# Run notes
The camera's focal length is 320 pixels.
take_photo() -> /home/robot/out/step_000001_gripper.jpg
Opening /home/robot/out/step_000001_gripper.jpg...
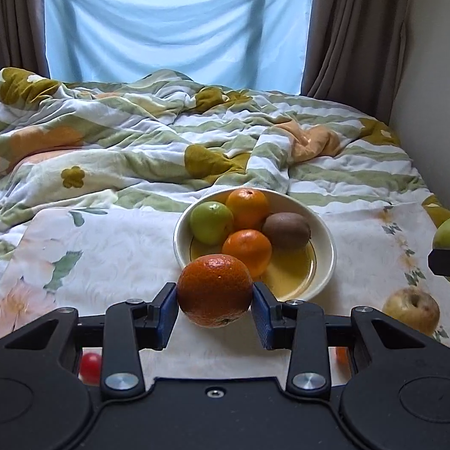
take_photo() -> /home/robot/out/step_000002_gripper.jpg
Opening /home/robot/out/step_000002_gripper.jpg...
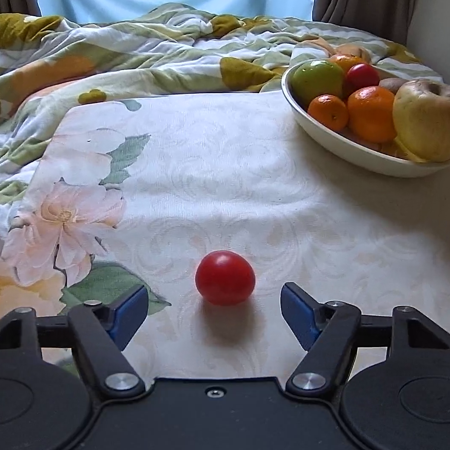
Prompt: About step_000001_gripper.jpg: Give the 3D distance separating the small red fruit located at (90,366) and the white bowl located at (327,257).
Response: Around 28.5 cm, point to point.

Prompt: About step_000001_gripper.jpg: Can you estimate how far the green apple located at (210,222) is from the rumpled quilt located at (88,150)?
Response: Roughly 55.8 cm in a straight line.

